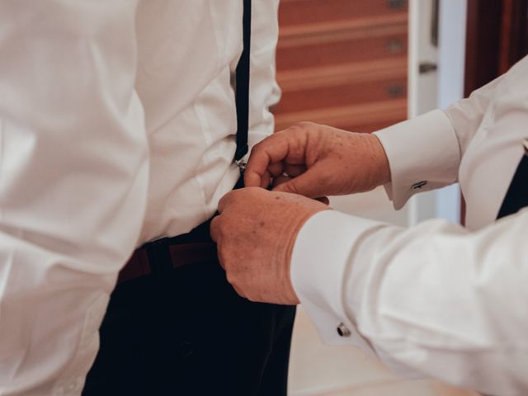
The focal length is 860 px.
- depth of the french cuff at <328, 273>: 703 millimetres
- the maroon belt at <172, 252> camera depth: 777 millimetres
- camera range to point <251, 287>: 754 millimetres
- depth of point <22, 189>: 611 millimetres
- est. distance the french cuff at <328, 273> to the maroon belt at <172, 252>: 155 millimetres
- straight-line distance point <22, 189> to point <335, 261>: 254 millimetres
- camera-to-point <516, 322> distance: 618 millimetres
